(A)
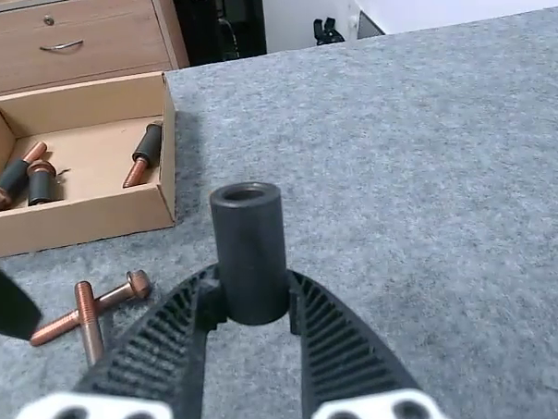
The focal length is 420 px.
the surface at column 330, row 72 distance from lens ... 0.375 meters.
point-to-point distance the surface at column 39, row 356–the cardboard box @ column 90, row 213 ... 0.088 meters.
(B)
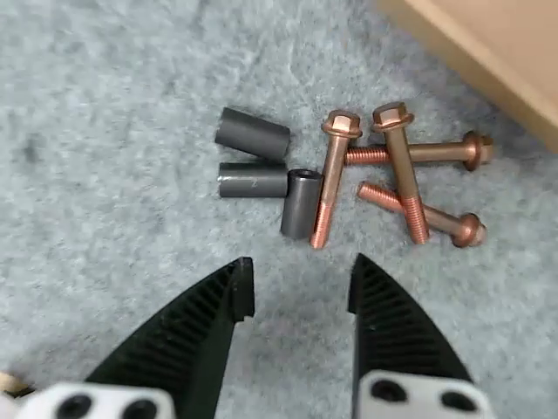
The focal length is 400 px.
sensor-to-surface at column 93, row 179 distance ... 0.205 meters.
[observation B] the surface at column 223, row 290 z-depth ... 0.115 meters.
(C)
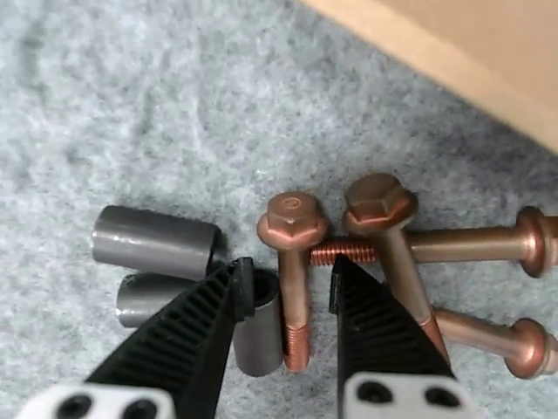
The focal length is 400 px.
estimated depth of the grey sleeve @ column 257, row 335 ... 0.132 meters.
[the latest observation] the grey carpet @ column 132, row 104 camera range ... 0.102 meters.
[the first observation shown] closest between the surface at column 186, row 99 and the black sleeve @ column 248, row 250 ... The black sleeve @ column 248, row 250.
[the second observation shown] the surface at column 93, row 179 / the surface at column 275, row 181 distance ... 0.094 meters.
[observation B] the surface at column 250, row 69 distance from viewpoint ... 0.195 meters.
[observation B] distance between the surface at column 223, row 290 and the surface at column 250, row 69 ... 0.121 meters.
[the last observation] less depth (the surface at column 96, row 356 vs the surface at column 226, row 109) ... The surface at column 226, row 109.
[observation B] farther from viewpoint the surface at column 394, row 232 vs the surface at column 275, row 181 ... The surface at column 394, row 232.
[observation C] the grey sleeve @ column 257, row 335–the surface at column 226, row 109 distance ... 0.075 meters.
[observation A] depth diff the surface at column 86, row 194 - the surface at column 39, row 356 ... 0.078 meters.
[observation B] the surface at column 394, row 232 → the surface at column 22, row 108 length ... 0.206 meters.
